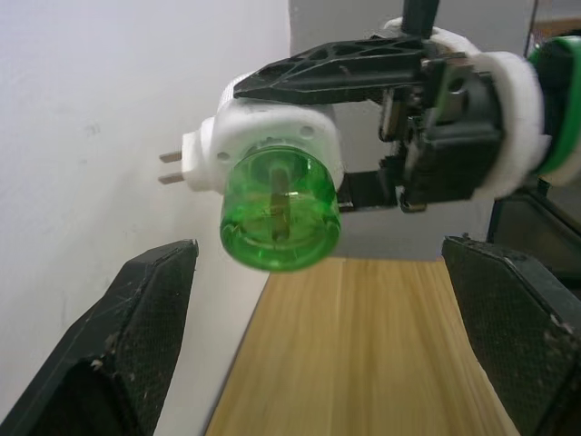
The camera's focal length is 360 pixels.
I'm about to grab the green bottle. How wide is it? About 3.8 cm.
Please tell me the depth of the green bottle as seen from the camera. About 11.6 cm.
